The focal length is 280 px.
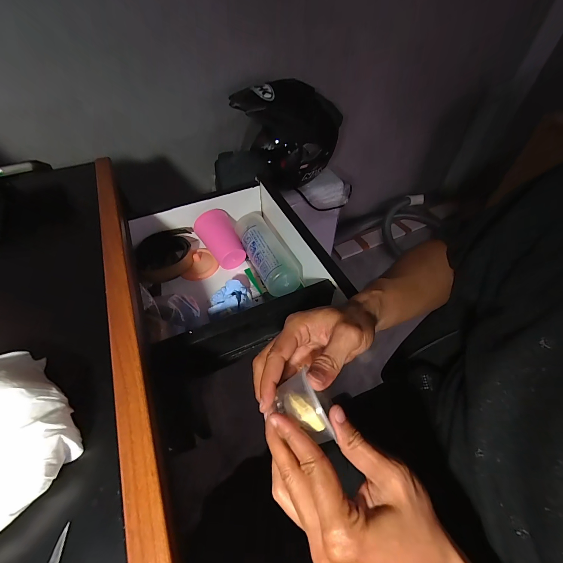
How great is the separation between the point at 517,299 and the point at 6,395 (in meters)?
0.40

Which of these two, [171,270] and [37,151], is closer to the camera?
[171,270]

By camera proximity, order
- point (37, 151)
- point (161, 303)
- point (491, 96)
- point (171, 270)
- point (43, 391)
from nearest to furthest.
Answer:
point (43, 391), point (161, 303), point (171, 270), point (37, 151), point (491, 96)

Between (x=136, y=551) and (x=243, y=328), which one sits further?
(x=243, y=328)

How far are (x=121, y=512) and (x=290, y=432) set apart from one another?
124 millimetres

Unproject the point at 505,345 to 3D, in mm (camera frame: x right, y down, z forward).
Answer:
(188, 54, 234)

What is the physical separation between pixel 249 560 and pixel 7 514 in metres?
0.37

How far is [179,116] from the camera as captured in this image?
0.86m

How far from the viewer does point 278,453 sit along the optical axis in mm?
220

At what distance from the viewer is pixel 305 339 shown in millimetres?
274

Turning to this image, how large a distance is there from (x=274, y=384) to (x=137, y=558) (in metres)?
0.14

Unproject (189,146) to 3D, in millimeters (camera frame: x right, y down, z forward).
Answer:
(-322, -471, 969)

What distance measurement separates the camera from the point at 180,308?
0.42 metres

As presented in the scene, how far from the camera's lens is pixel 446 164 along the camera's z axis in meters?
1.45

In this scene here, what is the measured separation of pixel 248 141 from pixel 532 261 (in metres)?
0.84

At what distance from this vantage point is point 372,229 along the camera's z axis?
4.835 feet

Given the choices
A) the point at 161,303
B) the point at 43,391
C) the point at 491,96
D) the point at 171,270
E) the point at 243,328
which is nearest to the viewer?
the point at 43,391

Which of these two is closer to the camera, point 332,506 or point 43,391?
point 332,506

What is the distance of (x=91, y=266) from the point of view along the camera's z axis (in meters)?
0.47

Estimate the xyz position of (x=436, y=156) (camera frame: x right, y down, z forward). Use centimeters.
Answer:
(77.2, -62.4, 138.8)

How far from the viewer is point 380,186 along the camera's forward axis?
1419 mm

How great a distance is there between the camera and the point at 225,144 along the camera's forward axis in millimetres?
929

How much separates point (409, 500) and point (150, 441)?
0.623 ft
